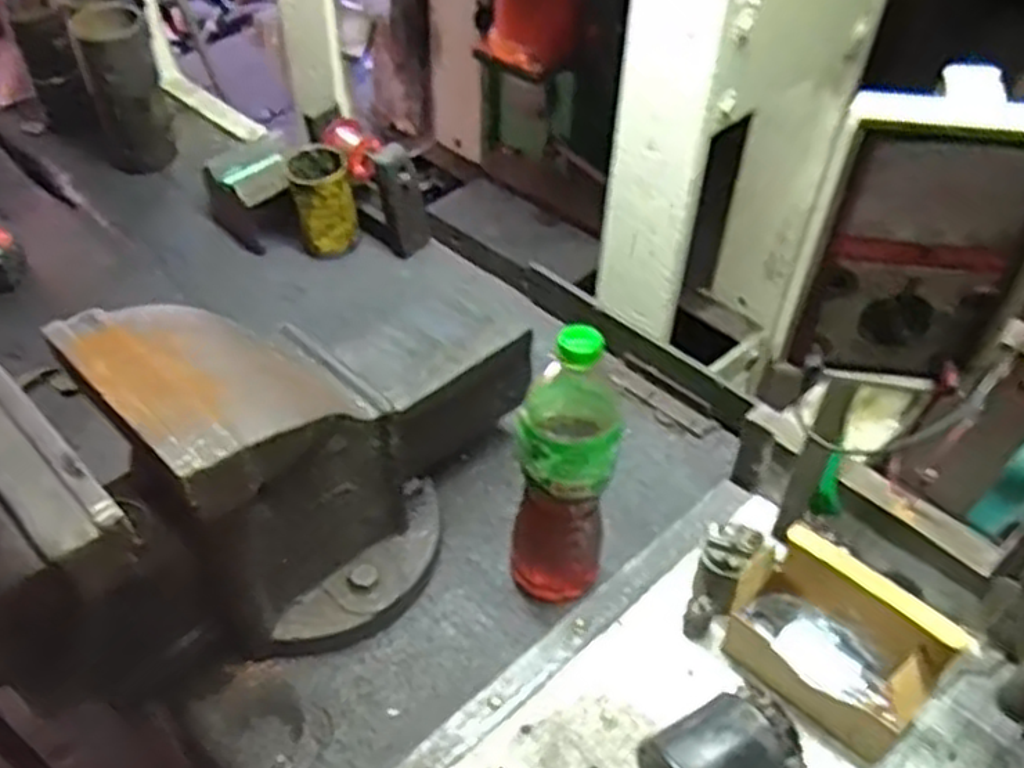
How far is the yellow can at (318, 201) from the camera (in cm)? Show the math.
Edge pixels: (309, 144), (338, 257)
True span: about 14.4 cm
Span in the image = sqrt((338 - 309)^2 + (257 - 144)^2) = 117 px
Focal length: about 890 px
Depth = focal length * true span / span in the image = 890 * 14.4 / 117 = 109.5 cm
